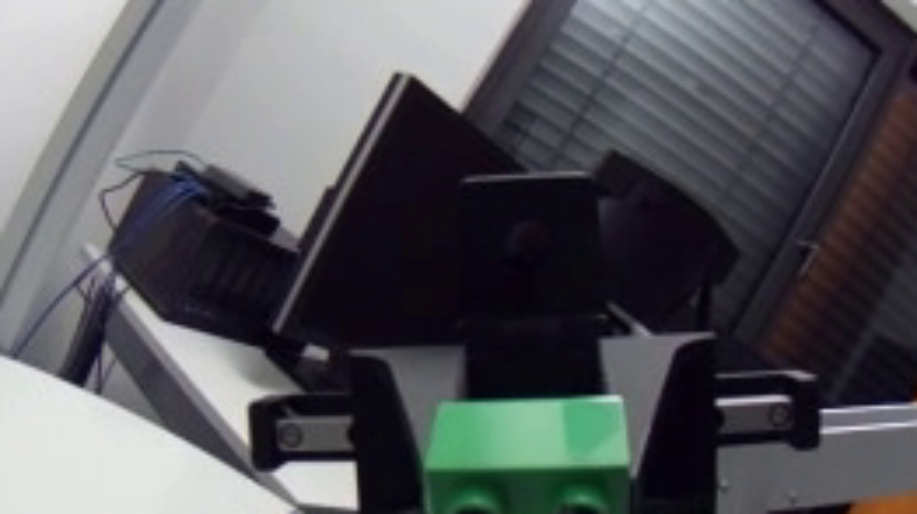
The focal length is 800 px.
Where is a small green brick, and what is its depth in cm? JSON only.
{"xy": [523, 456], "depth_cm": 12.0}
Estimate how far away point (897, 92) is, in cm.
266.9
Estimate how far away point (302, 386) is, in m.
1.373
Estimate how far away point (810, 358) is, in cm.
287.9
